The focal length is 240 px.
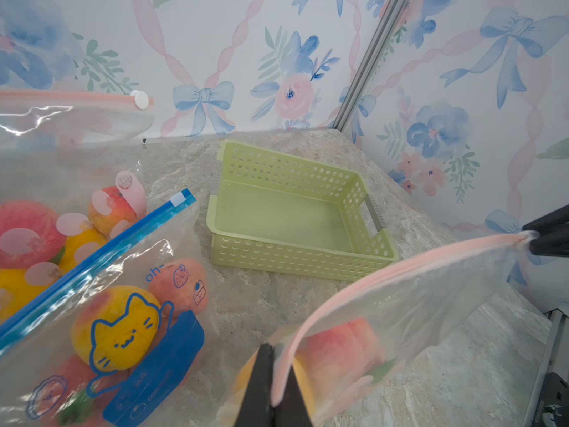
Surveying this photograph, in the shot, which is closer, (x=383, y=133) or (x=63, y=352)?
(x=63, y=352)

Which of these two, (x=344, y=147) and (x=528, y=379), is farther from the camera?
(x=344, y=147)

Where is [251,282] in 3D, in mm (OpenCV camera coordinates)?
(-51, 97, 357)

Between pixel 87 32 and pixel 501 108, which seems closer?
pixel 87 32

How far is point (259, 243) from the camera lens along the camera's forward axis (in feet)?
1.058

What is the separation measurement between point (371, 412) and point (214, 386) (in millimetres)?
195

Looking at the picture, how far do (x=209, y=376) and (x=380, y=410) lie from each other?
8.49 inches

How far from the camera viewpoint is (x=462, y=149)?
2.055 ft

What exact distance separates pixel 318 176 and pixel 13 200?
0.434 meters

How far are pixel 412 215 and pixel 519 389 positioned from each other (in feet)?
1.132

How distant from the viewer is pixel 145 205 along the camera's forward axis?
11.97 inches

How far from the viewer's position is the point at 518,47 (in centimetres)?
52.4

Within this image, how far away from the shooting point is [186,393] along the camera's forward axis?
247mm

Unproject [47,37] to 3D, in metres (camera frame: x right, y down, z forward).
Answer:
(-0.347, -0.241, 0.338)

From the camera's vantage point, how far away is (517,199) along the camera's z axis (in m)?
0.569

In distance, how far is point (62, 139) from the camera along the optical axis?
0.193 meters

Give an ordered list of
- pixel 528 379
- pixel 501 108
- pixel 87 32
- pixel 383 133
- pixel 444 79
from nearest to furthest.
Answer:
1. pixel 87 32
2. pixel 528 379
3. pixel 501 108
4. pixel 444 79
5. pixel 383 133

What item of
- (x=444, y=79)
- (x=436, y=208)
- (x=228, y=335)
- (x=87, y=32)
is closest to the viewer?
(x=228, y=335)

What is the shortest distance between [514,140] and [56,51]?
881 millimetres

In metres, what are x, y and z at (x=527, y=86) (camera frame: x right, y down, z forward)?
(0.502, -0.246, 0.525)

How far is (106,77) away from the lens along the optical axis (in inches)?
16.00

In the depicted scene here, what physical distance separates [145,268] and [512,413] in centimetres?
52.6

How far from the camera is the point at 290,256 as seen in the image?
34.8 cm
